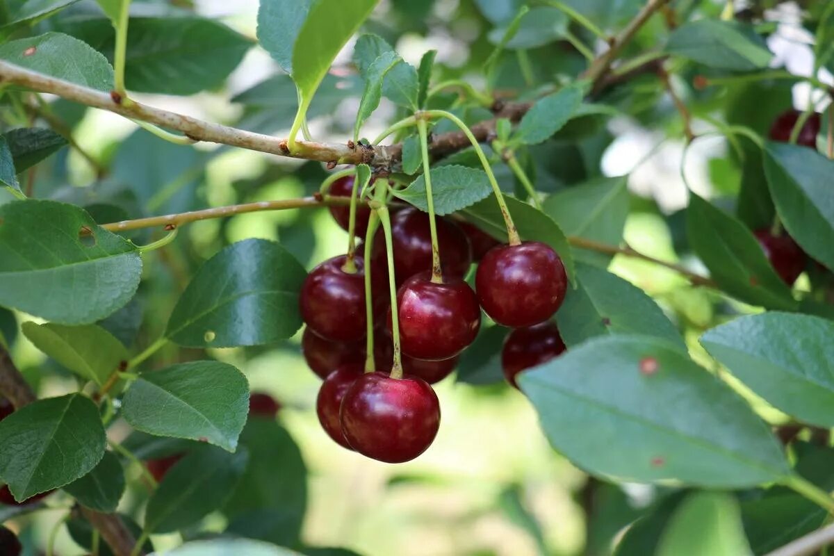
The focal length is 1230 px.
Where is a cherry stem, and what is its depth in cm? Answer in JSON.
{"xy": [393, 292], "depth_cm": 27.0}
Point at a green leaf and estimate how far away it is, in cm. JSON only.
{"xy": [651, 415], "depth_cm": 22.3}
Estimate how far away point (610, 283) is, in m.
0.29
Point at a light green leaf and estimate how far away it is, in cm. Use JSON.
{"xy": [191, 402], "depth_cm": 26.5}
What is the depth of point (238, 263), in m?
0.30
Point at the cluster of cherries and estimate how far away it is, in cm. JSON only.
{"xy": [422, 324], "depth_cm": 26.4}
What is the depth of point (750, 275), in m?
0.32
